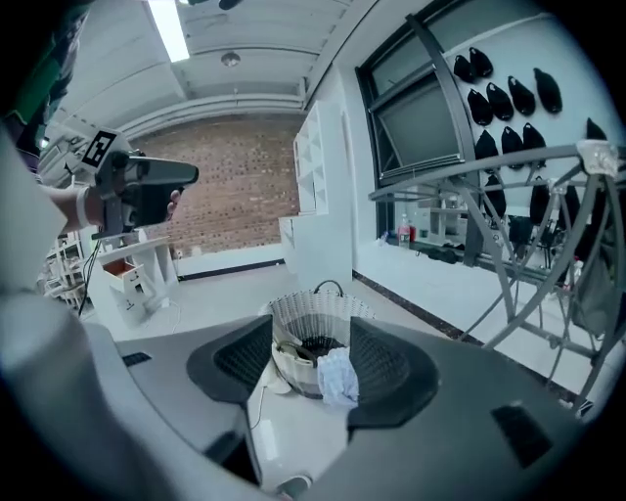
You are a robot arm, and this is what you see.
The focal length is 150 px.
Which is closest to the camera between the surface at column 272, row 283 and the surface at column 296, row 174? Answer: The surface at column 272, row 283
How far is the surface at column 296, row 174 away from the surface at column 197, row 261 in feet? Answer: Roughly 6.7 feet
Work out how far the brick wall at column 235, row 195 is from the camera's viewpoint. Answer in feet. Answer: Roughly 6.6 feet
